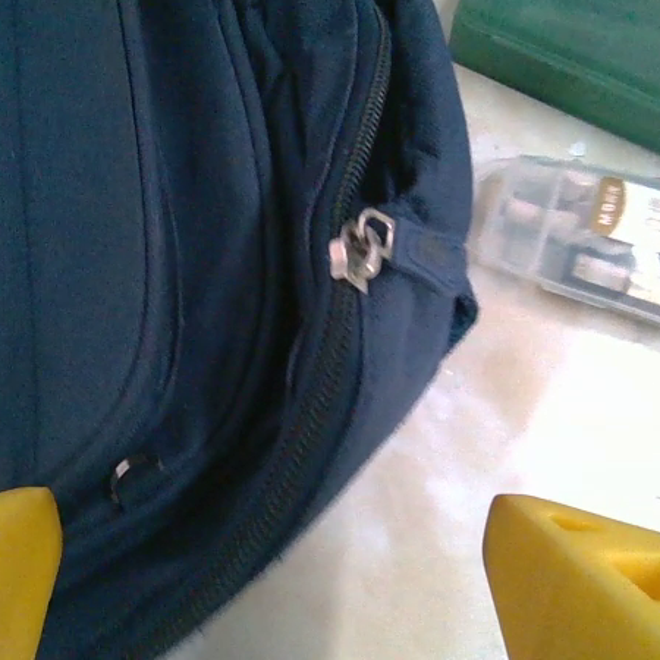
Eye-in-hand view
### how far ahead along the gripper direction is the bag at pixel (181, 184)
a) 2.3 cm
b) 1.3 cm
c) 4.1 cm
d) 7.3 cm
d

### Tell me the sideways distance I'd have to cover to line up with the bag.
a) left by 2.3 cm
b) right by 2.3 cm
a

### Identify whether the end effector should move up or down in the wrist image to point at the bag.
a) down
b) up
b

